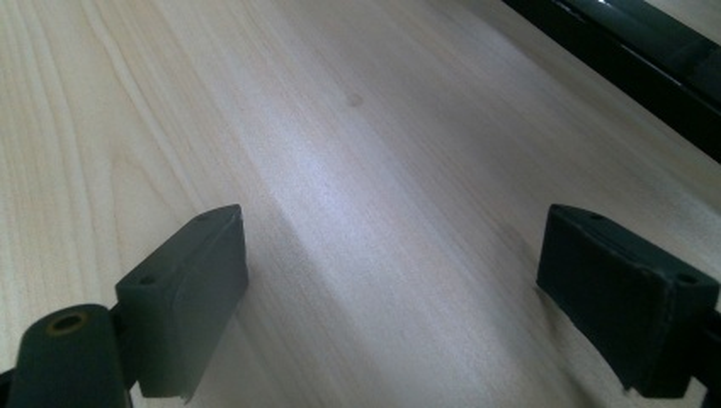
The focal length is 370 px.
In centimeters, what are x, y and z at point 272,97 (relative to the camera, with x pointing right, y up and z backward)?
(-3.2, 3.9, -13.6)

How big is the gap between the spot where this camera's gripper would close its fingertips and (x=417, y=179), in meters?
0.018

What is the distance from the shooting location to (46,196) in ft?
0.383

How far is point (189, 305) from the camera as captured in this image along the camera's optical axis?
0.215ft

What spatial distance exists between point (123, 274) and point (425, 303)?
8.5 centimetres

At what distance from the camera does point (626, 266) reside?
2.43 inches

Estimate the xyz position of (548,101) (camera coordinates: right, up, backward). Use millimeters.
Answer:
(68, 37, -133)

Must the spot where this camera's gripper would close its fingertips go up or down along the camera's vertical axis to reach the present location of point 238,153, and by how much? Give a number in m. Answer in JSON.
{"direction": "up", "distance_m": 0.023}

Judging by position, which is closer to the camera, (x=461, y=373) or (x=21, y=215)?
(x=461, y=373)

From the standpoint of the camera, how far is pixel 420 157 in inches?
4.82

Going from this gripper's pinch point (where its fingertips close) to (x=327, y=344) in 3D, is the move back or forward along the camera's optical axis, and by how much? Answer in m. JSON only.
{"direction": "back", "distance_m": 0.018}

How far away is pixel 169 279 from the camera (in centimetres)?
6.1

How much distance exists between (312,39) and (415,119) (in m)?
0.058

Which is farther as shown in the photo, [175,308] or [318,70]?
[318,70]

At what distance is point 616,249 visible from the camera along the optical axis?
2.55 inches

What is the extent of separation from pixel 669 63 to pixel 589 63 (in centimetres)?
2.4

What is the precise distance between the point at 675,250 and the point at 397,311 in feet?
0.271

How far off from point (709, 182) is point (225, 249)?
0.145 meters

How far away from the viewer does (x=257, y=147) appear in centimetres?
12.5

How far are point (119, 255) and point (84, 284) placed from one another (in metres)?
0.011

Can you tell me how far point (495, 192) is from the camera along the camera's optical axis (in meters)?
0.116

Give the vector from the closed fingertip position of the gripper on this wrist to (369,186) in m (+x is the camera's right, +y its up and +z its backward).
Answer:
(-0.006, 0.012, -0.005)

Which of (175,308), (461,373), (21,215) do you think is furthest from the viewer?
(21,215)

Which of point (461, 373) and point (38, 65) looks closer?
point (461, 373)

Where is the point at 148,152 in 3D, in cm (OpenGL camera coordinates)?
(-7.2, 1.7, -12.5)

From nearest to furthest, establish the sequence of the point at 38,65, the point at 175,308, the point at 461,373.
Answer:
the point at 175,308 < the point at 461,373 < the point at 38,65

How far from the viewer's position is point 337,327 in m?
0.097
